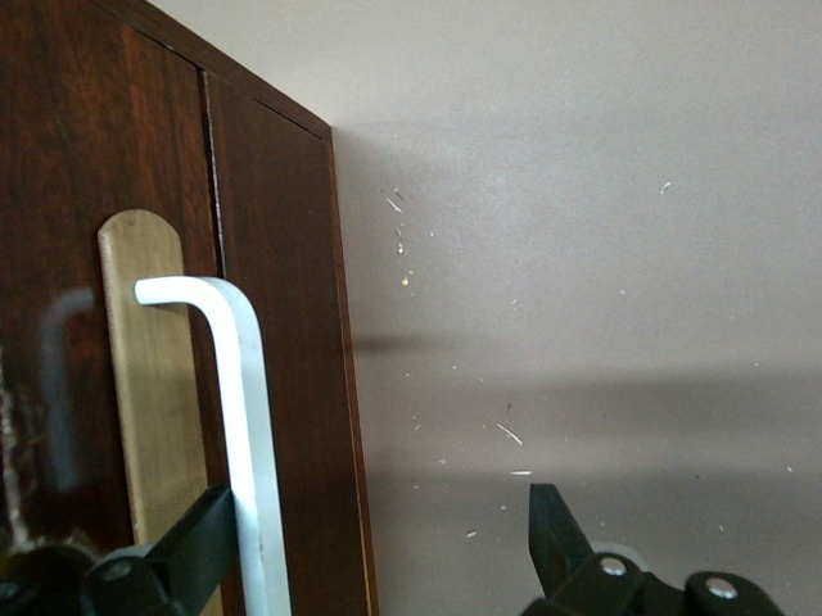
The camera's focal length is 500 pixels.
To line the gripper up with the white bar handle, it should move 4.1 centimetres to the left and 6.6 centimetres up.
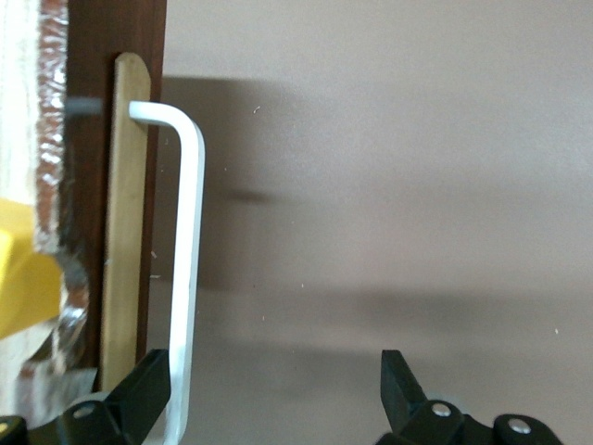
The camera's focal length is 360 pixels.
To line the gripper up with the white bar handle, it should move 5.3 centimetres to the left and 11.1 centimetres up.
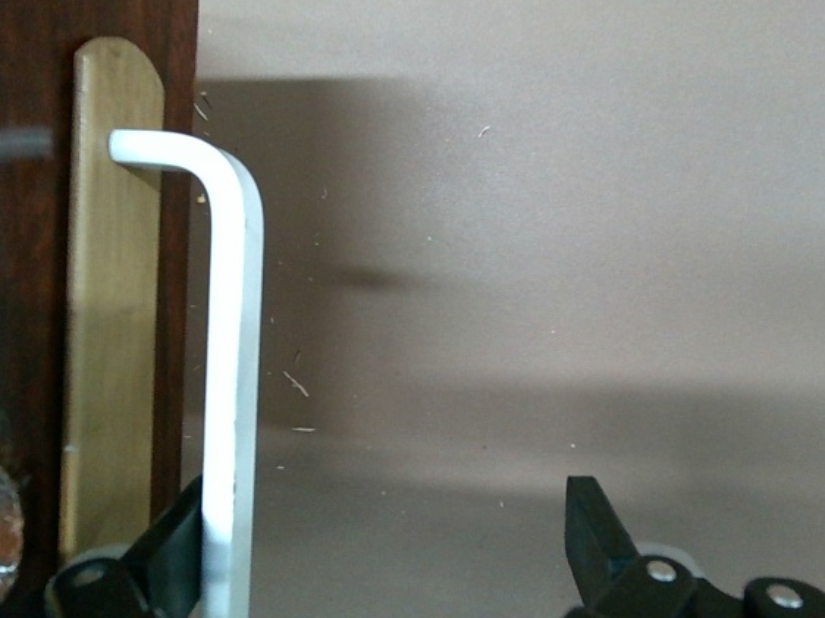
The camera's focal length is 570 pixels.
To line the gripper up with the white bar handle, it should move 3.3 centimetres to the left and 6.6 centimetres up.
